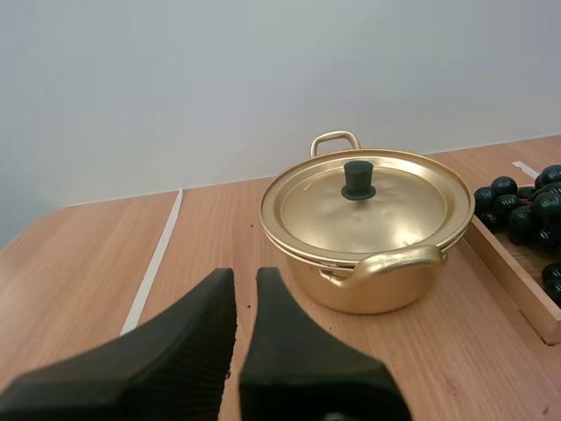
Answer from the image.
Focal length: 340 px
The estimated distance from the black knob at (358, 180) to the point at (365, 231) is 4.4 cm.
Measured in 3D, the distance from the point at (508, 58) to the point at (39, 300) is 60.8 cm.
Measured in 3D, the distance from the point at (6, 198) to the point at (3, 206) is 1.7 cm.
